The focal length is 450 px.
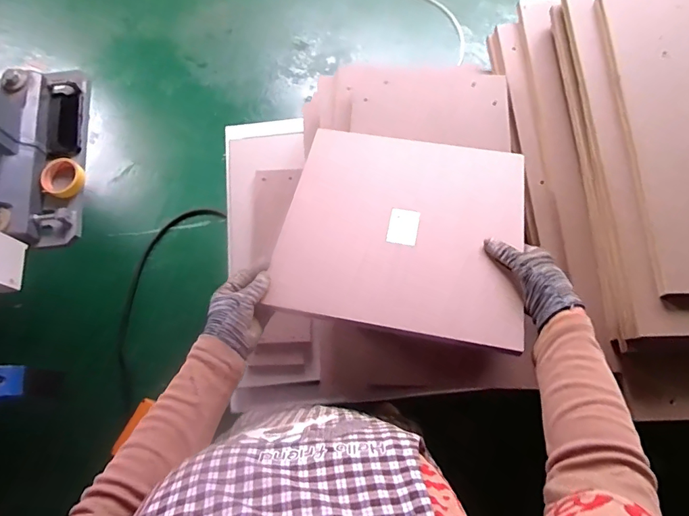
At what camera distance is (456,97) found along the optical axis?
0.850 metres

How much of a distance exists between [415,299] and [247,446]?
30.3 cm

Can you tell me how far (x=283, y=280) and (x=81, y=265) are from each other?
145.9 cm

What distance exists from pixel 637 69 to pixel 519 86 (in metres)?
0.190

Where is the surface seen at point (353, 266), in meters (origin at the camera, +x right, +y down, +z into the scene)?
(0.013, 0.012, 0.637)

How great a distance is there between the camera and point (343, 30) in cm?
206.1

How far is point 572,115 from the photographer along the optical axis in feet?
2.651

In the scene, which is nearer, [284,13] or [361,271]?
[361,271]

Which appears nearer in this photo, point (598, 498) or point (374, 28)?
point (598, 498)

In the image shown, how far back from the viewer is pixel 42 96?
113.1cm

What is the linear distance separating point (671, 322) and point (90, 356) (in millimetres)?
1897

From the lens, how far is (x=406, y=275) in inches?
24.60

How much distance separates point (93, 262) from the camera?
5.791 ft

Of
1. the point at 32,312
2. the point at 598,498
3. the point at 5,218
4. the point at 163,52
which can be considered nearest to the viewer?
the point at 598,498

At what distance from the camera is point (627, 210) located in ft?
2.309

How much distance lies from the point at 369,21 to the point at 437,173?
63.30 inches

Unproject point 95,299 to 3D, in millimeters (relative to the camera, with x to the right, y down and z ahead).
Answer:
(-986, 165, 1802)

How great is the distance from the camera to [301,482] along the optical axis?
0.329 metres

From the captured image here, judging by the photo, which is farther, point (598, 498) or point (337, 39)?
point (337, 39)

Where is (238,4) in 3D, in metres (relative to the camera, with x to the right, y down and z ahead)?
(-0.483, -1.157, 2.072)

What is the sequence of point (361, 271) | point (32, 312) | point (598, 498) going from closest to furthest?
point (598, 498)
point (361, 271)
point (32, 312)

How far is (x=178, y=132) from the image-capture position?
1891 mm

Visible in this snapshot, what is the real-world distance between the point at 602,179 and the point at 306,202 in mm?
484
